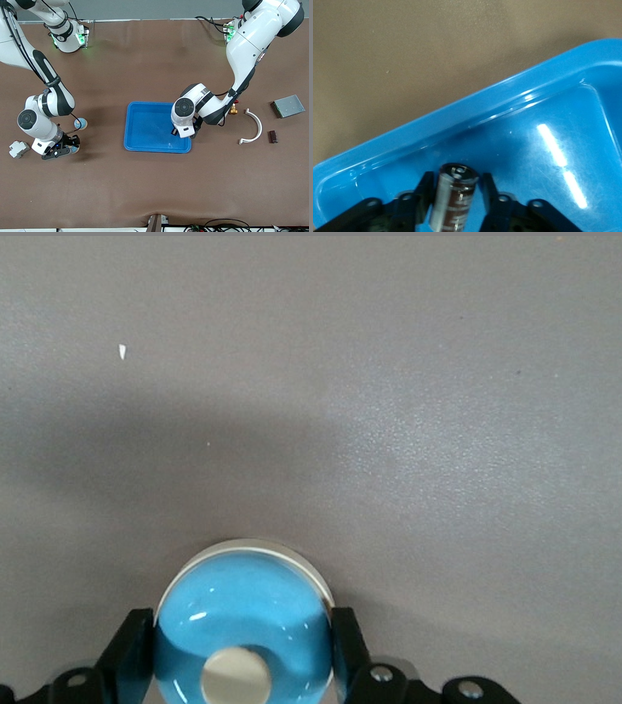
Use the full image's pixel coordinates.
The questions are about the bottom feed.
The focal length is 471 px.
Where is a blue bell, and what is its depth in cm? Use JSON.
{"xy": [242, 657], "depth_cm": 12.8}
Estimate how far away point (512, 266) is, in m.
0.162
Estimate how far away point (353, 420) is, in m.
0.166
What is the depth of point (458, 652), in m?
0.167
